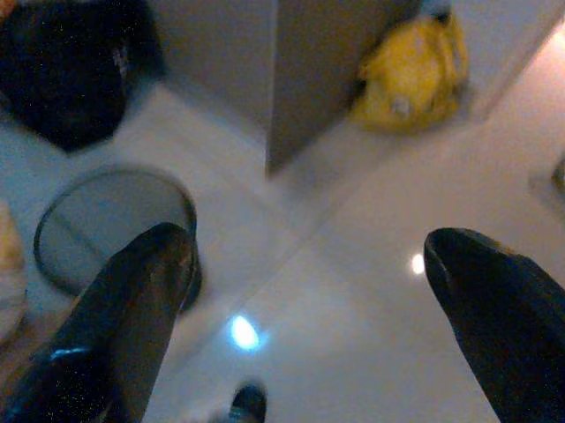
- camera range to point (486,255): 8 cm
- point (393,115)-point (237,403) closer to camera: point (237,403)
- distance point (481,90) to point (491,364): 115 cm
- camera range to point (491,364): 7 cm
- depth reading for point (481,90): 103 cm
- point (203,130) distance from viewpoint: 96 cm
